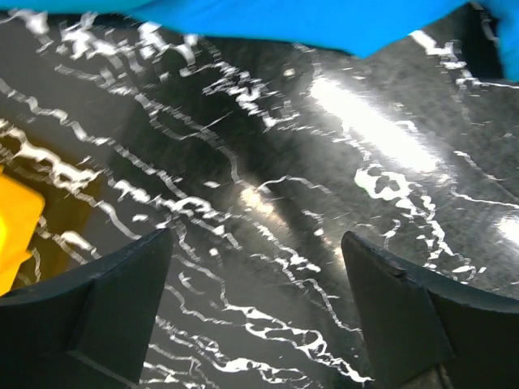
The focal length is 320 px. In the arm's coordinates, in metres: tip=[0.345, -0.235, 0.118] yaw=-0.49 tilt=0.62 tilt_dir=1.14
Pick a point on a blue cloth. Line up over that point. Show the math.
Blue cloth: pixel (358, 27)
Where the gripper would land: (263, 189)
Error right in the picture ≈ 0.062 m
Error up in the picture ≈ 0.115 m
Picture right, in the arm's axes = (cos(yaw), sin(yaw)) = (cos(-0.49), sin(-0.49)) = (0.882, -0.471)
Picture up, in the arm's axes = (-sin(yaw), cos(yaw)) = (0.471, 0.882)
Move = error right · picture right + error up · picture up = 0.062 · (0.882, -0.471) + 0.115 · (0.471, 0.882) = (0.109, 0.072) m
Goal = tip + move = (0.345, -0.235) + (0.109, 0.072) = (0.454, -0.163) m
Length of the move = √(0.109² + 0.072²) = 0.131 m
Already lined up (within 0.02 m)? 0.131 ≥ 0.02, so no
